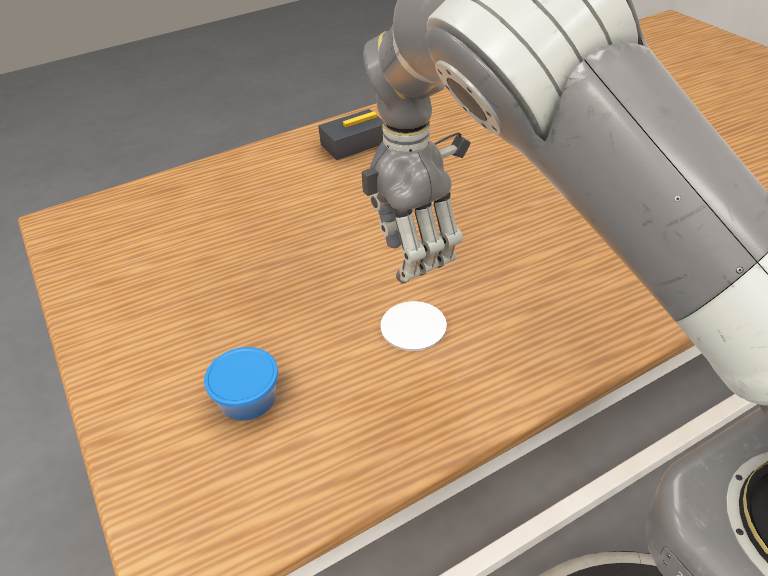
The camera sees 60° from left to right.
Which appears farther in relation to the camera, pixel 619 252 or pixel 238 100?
pixel 238 100

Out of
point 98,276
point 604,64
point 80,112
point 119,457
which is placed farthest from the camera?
point 80,112

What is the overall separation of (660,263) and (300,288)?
0.813 meters

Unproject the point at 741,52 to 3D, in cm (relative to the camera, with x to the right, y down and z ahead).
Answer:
(93.4, -61.5, 173.8)

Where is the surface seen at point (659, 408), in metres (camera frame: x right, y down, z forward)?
(0.755, 0.330, 1.824)

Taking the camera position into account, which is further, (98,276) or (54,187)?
(54,187)

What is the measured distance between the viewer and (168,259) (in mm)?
1230

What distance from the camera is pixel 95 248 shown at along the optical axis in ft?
4.147

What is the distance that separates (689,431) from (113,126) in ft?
9.129

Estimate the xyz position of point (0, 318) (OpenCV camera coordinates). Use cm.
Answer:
(-127.5, 10.1, 221.2)

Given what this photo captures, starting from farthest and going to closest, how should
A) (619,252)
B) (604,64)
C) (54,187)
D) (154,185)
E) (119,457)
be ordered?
(54,187)
(154,185)
(119,457)
(619,252)
(604,64)

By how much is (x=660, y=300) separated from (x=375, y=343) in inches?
25.72

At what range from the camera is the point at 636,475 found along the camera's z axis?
1401mm

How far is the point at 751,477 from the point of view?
1.917 feet

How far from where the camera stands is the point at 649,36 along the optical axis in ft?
6.027

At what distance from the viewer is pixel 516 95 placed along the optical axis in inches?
14.63

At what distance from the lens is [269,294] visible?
45.16 inches

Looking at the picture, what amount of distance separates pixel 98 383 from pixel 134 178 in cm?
197.6

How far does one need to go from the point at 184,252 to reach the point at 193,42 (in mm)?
2989

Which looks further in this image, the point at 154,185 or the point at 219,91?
the point at 219,91

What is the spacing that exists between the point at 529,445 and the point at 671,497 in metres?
0.458

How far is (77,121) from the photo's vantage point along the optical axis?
318.8 centimetres

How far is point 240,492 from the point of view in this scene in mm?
872
